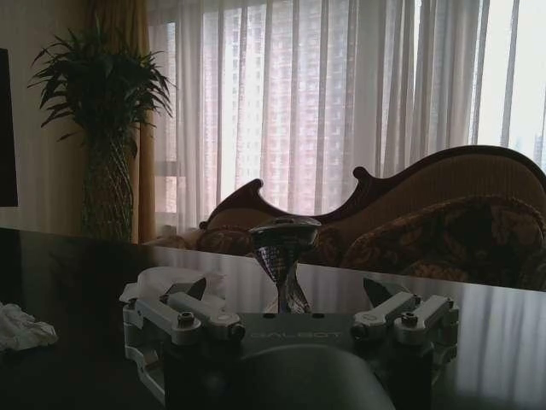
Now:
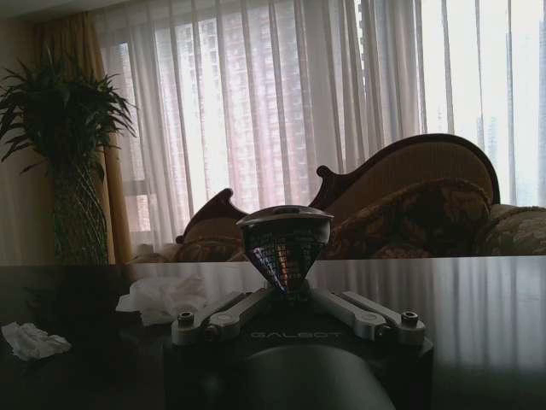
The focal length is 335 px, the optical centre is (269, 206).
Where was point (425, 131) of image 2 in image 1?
[475, 141]
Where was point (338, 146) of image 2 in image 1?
[377, 149]
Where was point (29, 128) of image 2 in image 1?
[71, 97]
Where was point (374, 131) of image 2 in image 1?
[418, 136]
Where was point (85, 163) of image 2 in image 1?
[120, 138]
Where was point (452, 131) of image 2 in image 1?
[506, 145]
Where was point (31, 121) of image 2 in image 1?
[72, 90]
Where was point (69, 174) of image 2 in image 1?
[103, 147]
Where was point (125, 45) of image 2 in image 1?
[173, 24]
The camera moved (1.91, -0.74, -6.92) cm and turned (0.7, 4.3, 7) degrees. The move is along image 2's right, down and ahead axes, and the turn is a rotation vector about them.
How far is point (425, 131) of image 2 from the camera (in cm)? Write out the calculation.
Match in image 1: (475, 141)
Lens distortion: small
Corrected for the turn = (475, 141) rotated by (-0.7, -4.3, -7) degrees = (433, 126)
Parallax in x = 433 − 425 = 8 px, too small to triangulate
Estimated depth ≈ 215.3 cm
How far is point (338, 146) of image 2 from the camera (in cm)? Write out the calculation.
Match in image 1: (377, 149)
Lens distortion: small
Corrected for the turn = (377, 149) rotated by (-0.7, -4.3, -7) degrees = (342, 143)
Parallax in x = 342 − 338 = 4 px, too small to triangulate
Estimated depth ≈ 228.9 cm
